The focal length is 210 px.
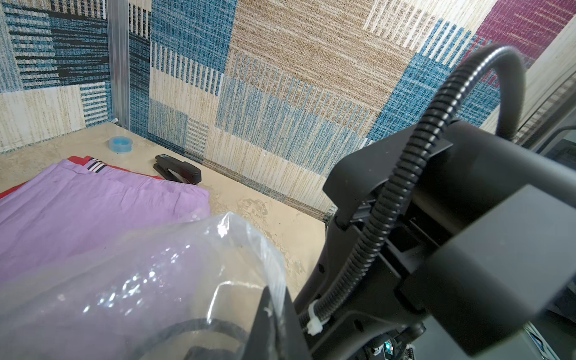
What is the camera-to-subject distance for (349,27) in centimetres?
45.2

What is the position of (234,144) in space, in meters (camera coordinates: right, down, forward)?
(-0.168, -0.102, 0.635)

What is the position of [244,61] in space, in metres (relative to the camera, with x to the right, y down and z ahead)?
(-0.114, -0.283, 0.526)

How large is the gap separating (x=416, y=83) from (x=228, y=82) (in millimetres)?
454

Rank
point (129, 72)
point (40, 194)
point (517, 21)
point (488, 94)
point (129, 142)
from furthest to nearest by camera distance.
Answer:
point (129, 72) → point (129, 142) → point (488, 94) → point (517, 21) → point (40, 194)

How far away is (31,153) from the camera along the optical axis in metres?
0.43

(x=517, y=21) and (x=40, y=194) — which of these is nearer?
(x=40, y=194)

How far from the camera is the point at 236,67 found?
53.6 centimetres

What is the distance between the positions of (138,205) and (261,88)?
0.38 m

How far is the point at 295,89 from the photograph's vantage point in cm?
52.9

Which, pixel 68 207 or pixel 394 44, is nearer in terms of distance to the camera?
pixel 68 207

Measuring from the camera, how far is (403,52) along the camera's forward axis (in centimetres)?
45.9

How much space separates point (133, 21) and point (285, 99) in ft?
1.50

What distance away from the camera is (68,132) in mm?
531

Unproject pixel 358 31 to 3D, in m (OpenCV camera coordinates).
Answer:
(0.150, -0.297, 0.453)

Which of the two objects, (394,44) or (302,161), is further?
(302,161)

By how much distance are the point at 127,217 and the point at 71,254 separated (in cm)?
8.2

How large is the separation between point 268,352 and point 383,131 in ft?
1.83

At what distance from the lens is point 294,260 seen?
0.47 metres

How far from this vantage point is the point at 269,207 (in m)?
0.58

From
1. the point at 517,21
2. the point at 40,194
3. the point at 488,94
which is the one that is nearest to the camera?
the point at 40,194

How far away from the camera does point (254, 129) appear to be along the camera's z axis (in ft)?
1.96

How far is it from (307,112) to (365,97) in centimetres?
14.1
